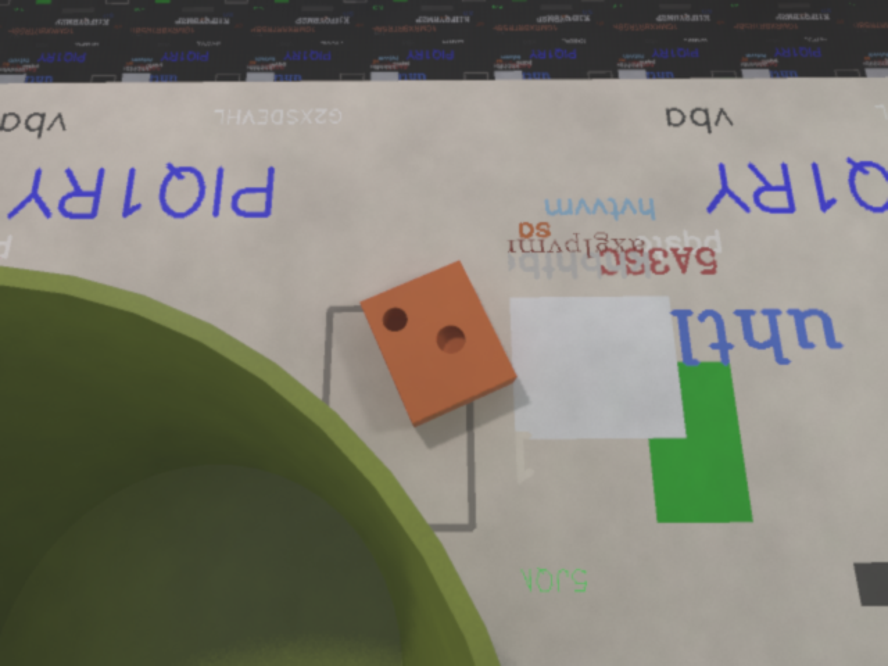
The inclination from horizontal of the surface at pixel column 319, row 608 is 0 degrees.
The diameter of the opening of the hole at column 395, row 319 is 0.012 metres.
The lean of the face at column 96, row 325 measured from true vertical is 9 degrees.
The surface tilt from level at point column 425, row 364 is 0 degrees.
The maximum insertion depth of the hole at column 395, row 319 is 0.014 metres.
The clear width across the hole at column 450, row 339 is 0.014 metres.
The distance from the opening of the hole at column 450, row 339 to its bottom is 0.008 metres.
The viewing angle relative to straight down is 15 degrees.
